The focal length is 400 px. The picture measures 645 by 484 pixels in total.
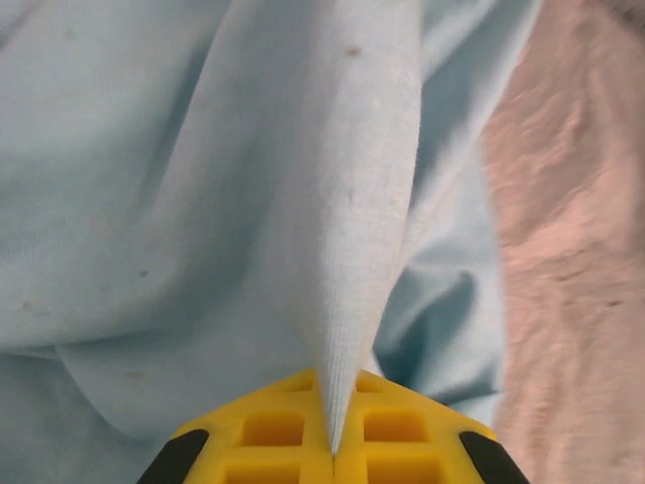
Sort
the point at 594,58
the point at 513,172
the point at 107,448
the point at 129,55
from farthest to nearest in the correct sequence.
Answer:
1. the point at 594,58
2. the point at 513,172
3. the point at 129,55
4. the point at 107,448

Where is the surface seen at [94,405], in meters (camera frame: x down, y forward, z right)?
(0.058, 0.139, -0.083)

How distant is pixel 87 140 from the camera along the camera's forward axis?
158mm

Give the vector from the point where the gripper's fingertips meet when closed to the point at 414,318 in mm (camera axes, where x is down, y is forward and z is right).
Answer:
(2, 101, 42)

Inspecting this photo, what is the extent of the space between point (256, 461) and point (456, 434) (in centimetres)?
3.1

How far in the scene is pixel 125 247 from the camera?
0.151 metres

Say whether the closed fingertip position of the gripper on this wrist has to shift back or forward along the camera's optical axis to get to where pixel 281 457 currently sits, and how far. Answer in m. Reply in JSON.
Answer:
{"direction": "back", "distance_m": 0.035}

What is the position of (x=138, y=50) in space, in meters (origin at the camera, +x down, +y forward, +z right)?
(-0.085, 0.174, -0.084)

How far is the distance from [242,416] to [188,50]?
170mm

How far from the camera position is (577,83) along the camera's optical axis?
1.089 feet

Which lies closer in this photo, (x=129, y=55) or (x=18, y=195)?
(x=18, y=195)

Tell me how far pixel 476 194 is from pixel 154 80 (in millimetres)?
187

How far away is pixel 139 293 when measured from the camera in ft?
0.475

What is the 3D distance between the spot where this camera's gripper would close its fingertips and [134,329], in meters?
0.089

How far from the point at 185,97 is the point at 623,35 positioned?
1.428ft

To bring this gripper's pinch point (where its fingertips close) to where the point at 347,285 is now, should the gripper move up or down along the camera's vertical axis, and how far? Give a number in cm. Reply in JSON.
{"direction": "up", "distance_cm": 2.7}

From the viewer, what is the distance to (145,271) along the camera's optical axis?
148mm

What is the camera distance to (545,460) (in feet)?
0.693

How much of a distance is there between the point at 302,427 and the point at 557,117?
32.8cm

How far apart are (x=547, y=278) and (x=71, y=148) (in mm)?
268

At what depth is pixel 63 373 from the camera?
141 mm

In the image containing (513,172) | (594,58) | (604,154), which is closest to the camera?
(513,172)

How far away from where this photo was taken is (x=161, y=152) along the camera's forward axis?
0.169 metres

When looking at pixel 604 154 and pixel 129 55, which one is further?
pixel 604 154

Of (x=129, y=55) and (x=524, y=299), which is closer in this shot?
(x=129, y=55)

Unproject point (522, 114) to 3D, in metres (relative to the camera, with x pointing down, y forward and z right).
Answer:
(-0.095, 0.291, 0.145)

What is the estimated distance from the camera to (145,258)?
15.0 cm
